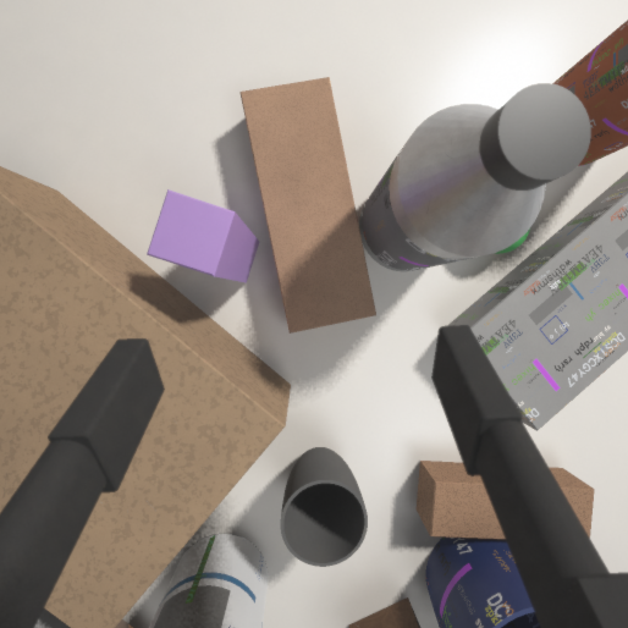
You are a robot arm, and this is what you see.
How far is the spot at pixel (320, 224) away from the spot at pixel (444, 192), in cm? 11.1 cm
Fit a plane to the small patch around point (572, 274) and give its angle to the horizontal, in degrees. 0 degrees
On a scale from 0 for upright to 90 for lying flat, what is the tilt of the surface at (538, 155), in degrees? 90 degrees
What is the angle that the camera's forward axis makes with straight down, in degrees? 3 degrees
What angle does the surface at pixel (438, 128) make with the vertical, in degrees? 32 degrees
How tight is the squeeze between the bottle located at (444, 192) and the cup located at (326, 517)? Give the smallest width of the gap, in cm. 13.4 cm
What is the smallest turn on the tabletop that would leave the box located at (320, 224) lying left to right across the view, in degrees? 78 degrees
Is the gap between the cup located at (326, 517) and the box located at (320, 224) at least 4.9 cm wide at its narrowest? yes
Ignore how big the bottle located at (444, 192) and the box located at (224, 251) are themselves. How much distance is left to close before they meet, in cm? 7.3 cm
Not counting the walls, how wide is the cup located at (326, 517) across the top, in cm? 4.7 cm
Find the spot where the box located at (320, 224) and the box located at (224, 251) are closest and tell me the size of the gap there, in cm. 0.9 cm
